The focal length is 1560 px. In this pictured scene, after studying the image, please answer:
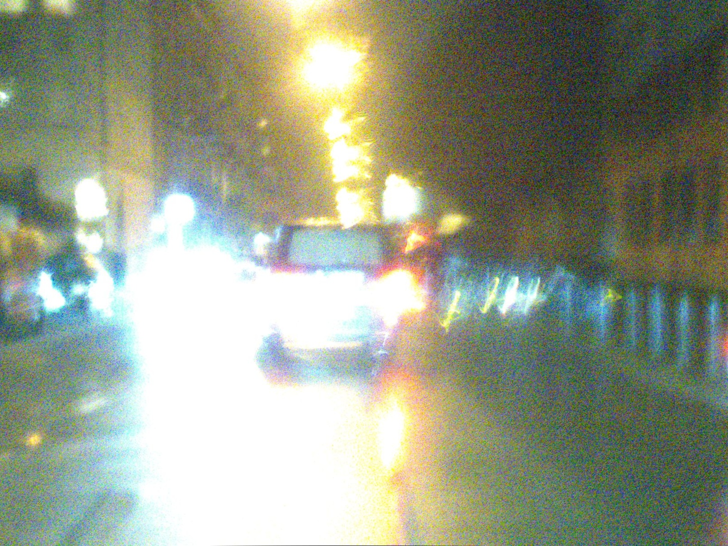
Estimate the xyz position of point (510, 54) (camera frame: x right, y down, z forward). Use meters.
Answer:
(4.27, -6.32, 45.53)

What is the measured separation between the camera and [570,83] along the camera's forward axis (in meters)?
44.7

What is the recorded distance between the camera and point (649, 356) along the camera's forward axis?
21643 millimetres

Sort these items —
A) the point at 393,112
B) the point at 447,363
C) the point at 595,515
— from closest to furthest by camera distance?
the point at 595,515 → the point at 447,363 → the point at 393,112

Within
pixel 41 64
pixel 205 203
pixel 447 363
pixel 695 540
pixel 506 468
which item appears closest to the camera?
pixel 695 540

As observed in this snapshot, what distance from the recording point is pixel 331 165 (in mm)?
36095

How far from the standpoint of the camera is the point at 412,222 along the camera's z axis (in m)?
36.2

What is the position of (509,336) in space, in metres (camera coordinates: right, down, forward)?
(2.52, 1.09, 27.14)

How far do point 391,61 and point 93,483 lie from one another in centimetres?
2659

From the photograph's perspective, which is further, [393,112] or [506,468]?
[393,112]

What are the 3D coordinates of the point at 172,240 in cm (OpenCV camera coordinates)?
(-871, -146, 7089)

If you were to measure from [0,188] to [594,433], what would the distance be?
3745cm

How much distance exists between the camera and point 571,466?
11.3m

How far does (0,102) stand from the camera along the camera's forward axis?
5025 centimetres

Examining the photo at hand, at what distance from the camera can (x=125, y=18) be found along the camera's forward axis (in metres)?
61.1

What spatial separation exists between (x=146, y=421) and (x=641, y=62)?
1272 inches

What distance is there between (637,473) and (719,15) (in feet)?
125

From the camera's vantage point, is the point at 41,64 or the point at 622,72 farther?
the point at 41,64

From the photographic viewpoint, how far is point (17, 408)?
15.0 meters

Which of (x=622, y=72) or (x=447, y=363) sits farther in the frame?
(x=622, y=72)

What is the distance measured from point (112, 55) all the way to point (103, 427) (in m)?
40.6

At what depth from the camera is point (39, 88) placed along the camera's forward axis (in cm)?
5046

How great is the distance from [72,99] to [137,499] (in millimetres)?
42653
